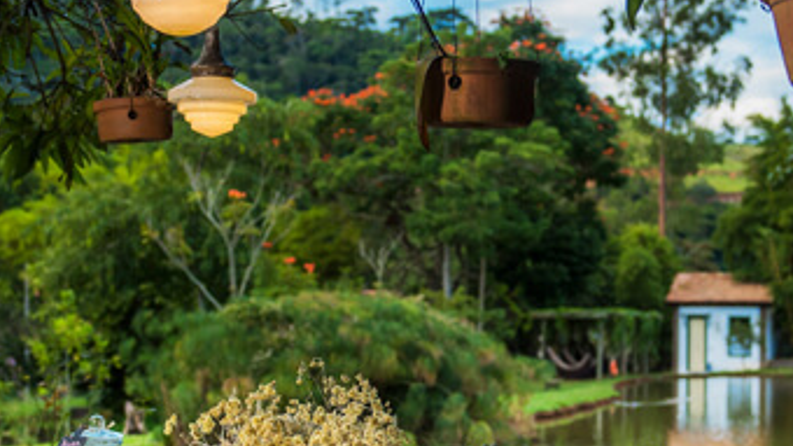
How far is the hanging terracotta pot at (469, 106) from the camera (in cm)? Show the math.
Endpoints: (415, 101), (535, 101)
True size: about 25.7 cm
Size in pixels = 535 - 415 = 120 px
Focal length: about 1320 px
Distance = focal length * true size / size in pixels = 1320 * 25.7 / 120 = 282.7 cm
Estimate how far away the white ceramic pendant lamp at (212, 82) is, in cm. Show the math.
Endpoints: (205, 36), (257, 99)
True size: about 23.5 cm
Size in pixels = sqrt((257 - 205)^2 + (99 - 36)^2) = 82 px
Distance = focal length * true size / size in pixels = 1320 * 23.5 / 82 = 378.3 cm
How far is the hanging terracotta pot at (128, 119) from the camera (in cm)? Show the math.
Endpoints: (95, 120), (172, 117)
True size: about 22.1 cm
Size in pixels = sqrt((172 - 95)^2 + (120 - 117)^2) = 77 px
Distance = focal length * true size / size in pixels = 1320 * 22.1 / 77 = 378.9 cm
